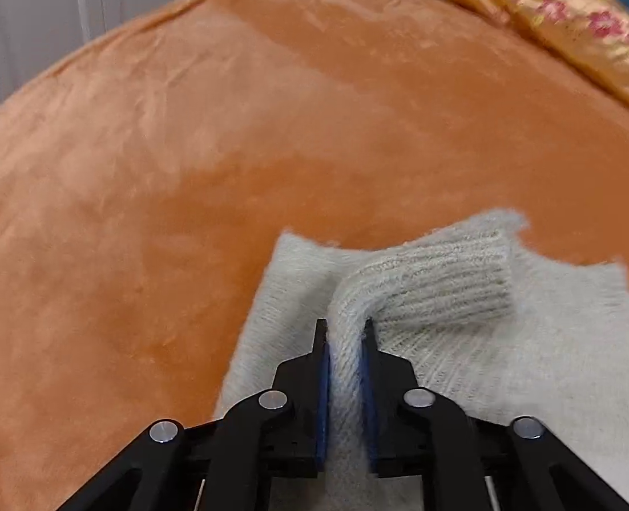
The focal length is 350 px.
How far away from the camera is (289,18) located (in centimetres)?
32.6

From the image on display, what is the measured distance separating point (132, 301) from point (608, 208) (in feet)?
1.160

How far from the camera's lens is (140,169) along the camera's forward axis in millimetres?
176

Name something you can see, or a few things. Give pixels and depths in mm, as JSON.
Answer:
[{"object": "ribbed cuff", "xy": [456, 282], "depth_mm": 117}, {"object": "sweater", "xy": [541, 373], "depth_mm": 124}, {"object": "floral pillow", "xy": [587, 26], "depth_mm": 401}, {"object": "orange blanket", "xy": [170, 145], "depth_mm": 189}]

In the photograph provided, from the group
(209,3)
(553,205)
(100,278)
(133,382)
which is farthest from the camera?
(209,3)

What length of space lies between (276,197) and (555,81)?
0.483m

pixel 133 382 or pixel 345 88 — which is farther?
pixel 345 88

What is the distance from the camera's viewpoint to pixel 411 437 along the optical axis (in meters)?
0.068

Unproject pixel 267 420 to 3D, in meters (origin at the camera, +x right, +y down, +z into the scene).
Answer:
(-0.011, 0.036, 0.071)

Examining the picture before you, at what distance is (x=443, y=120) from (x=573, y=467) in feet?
0.844

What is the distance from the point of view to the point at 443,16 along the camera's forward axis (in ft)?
1.482

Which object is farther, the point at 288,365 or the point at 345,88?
the point at 345,88

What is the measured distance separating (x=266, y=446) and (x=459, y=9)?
2.411 ft

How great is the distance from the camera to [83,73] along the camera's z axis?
8.77 inches

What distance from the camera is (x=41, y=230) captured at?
0.145 metres

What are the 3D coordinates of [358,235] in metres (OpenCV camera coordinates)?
(0.022, -0.010, 0.174)

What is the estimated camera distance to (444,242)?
0.124 meters

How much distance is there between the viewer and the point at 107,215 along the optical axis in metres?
0.156
